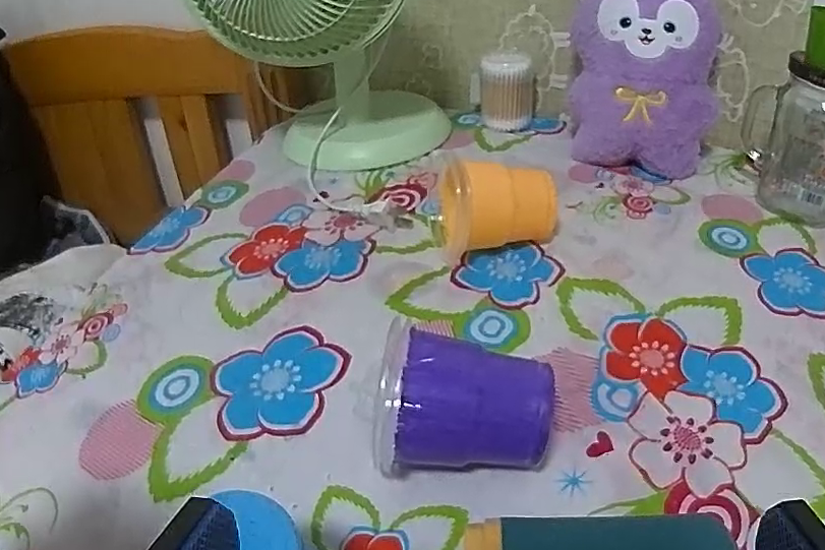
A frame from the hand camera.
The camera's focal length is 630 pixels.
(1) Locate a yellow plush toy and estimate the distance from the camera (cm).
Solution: This photo doesn't show any yellow plush toy.
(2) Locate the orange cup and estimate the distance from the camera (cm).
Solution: (x=502, y=206), 42.3 cm
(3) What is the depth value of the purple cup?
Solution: 27.9 cm
